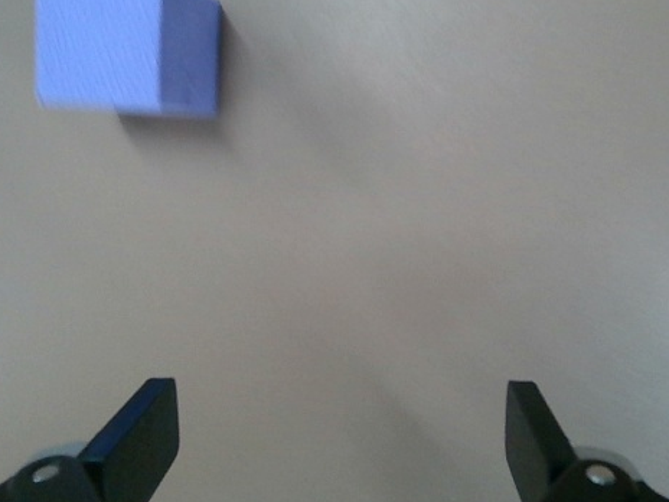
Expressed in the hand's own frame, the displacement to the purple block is 9.8 cm to the left, 12.7 cm up and 8.8 cm forward.
